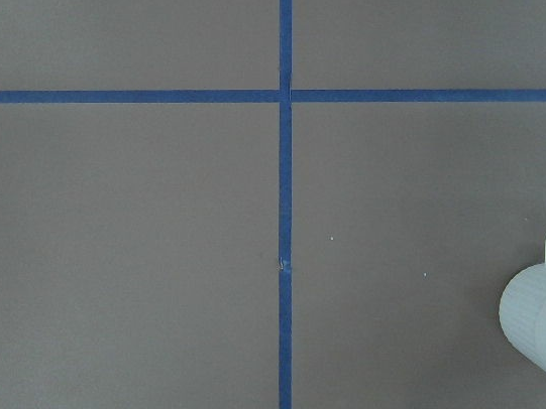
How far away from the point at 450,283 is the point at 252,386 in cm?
17.7

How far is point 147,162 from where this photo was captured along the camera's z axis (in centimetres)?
37.1

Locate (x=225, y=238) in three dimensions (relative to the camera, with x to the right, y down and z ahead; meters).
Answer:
(-0.038, 0.027, 0.374)

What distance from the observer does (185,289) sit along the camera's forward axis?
37.5cm

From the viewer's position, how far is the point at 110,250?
0.37m

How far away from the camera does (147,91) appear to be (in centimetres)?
36.7

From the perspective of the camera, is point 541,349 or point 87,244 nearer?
point 541,349

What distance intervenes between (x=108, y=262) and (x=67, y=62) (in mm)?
163

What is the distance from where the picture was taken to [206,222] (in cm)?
37.3

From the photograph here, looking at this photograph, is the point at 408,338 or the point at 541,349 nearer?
the point at 541,349

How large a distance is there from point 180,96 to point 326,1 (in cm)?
13.7

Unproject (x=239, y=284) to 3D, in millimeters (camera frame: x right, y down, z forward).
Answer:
(-27, 64, 376)

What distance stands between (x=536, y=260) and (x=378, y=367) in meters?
0.15

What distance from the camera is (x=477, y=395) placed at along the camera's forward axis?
381 millimetres

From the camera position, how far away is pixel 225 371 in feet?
1.24

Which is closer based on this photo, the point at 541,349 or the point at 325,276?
the point at 541,349

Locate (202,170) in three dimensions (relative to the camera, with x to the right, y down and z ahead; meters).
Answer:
(-0.056, -0.027, 0.371)

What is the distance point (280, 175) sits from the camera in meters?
0.37

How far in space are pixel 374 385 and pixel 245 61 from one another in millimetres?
277

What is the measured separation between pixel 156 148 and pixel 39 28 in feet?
0.44

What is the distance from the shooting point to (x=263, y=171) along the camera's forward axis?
14.64 inches
